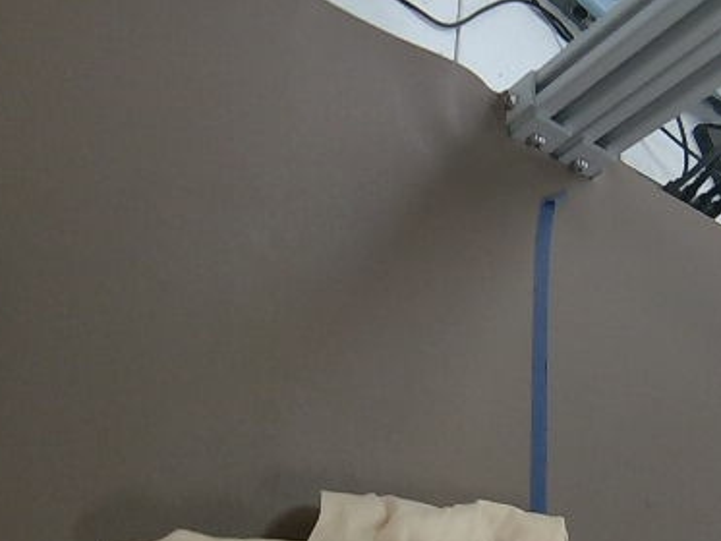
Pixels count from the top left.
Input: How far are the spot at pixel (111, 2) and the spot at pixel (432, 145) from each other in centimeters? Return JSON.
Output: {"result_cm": 16.8}
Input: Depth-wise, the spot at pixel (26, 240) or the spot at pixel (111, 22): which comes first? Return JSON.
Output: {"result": "spot at pixel (26, 240)"}
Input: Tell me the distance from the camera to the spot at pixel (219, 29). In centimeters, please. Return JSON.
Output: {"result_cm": 41.9}
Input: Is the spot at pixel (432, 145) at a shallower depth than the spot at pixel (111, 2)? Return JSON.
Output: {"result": false}
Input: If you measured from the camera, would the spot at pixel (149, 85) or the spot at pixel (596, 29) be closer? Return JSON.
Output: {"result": "spot at pixel (149, 85)"}
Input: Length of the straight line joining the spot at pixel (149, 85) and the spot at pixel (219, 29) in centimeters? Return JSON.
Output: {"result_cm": 5.3}
